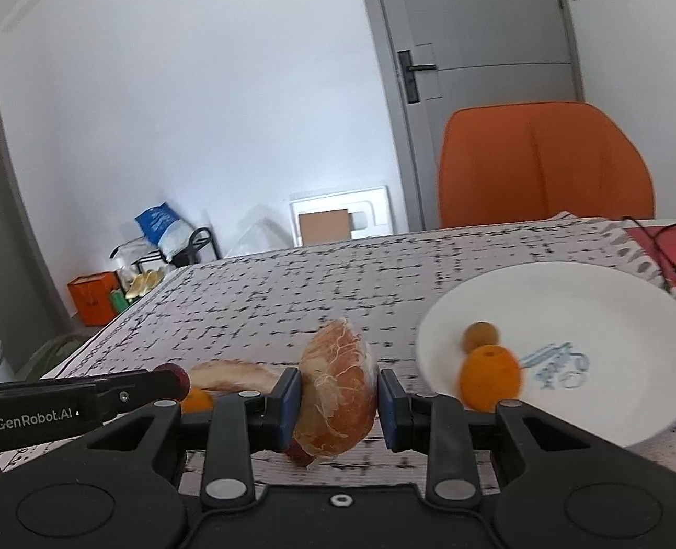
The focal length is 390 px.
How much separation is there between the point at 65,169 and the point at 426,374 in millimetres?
2639

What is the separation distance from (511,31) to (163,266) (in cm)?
206.1

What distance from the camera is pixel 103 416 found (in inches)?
4.86

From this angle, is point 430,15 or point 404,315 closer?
point 404,315

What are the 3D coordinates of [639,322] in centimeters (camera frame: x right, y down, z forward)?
(22.4, 3.4, 22.6)

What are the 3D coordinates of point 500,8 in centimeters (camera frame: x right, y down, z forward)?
(67.3, -111.8, 124.7)

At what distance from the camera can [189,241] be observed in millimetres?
1839

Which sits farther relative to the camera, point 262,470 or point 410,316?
point 410,316

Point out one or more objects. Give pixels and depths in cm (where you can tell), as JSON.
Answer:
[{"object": "small brown fruit", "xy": [481, 337]}, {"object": "white plate", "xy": [644, 356], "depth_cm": 20.5}]

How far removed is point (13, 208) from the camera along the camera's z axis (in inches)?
75.50

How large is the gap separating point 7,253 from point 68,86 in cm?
114.6

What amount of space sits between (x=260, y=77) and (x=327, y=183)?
594mm

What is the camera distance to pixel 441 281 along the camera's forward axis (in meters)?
0.386

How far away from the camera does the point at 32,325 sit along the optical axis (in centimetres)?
205.3

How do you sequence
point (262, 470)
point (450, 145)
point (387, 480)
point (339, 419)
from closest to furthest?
point (339, 419), point (387, 480), point (262, 470), point (450, 145)

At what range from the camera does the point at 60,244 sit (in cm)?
226.2

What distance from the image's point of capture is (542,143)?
2.258ft

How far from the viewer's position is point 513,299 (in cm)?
29.4
